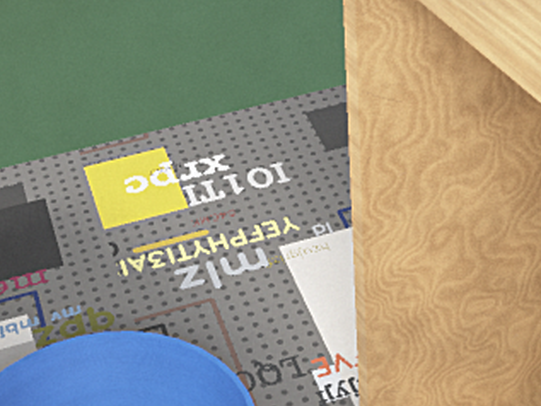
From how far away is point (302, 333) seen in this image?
69.5 centimetres

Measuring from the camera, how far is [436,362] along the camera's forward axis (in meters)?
0.576

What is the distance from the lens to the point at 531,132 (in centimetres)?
51.2

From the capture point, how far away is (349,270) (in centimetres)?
73.1

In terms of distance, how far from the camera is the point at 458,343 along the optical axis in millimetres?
575

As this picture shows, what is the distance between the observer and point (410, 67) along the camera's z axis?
0.458m

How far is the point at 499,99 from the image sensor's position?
491 mm

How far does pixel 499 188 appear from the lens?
52.3 cm

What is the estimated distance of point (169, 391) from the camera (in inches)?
25.70
